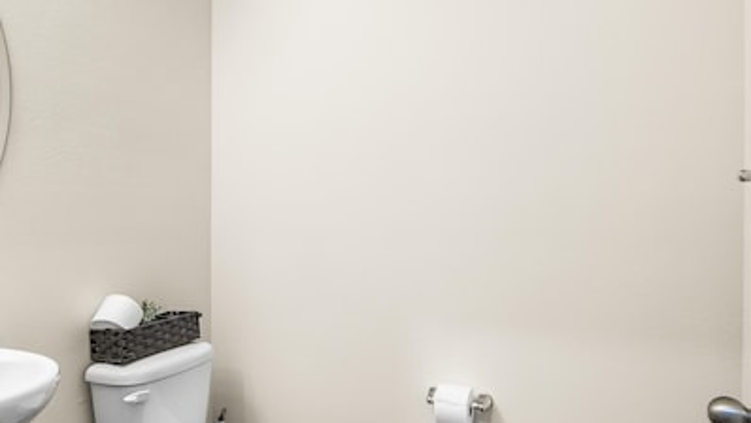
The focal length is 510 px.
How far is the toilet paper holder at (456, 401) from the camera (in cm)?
154.4
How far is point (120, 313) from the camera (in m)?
1.557
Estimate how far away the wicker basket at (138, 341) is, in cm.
156.4
